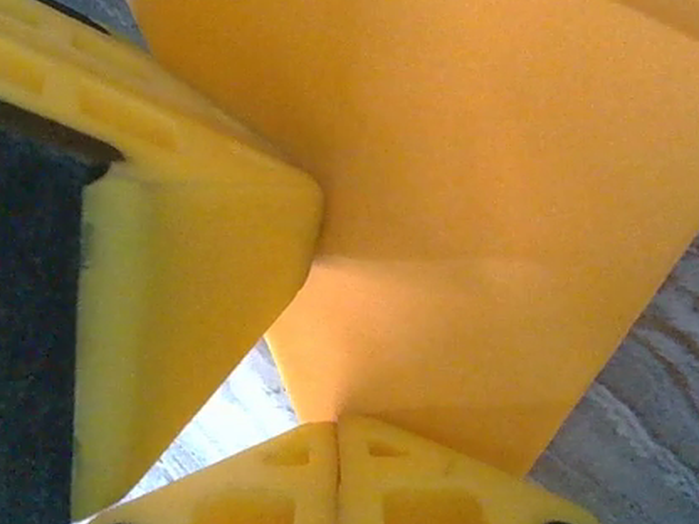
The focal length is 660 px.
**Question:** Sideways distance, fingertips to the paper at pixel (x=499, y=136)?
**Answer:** 1.6 centimetres to the right

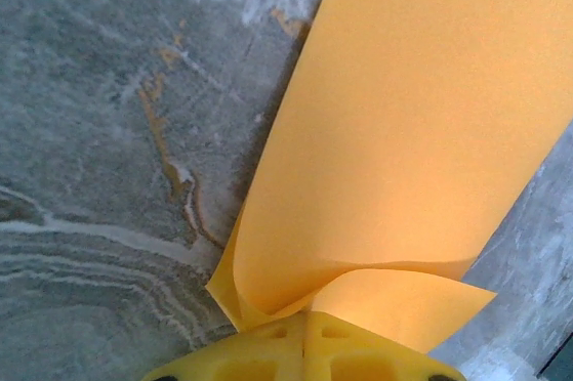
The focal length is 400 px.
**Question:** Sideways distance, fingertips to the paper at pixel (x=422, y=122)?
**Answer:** 2.3 centimetres to the right

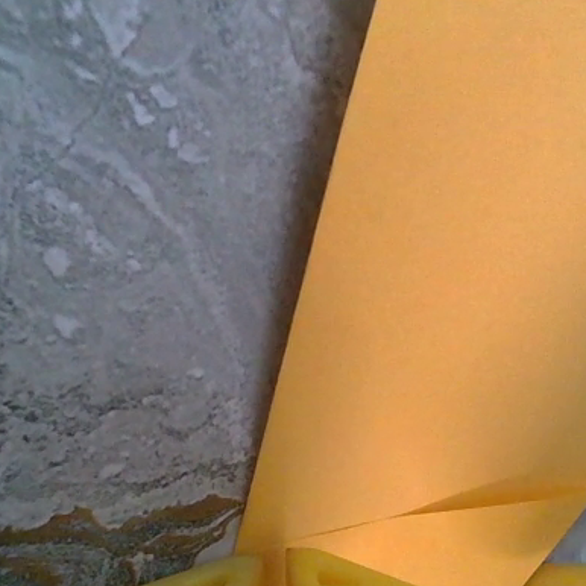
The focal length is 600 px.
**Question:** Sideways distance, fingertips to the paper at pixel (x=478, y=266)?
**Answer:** 3.4 centimetres to the right

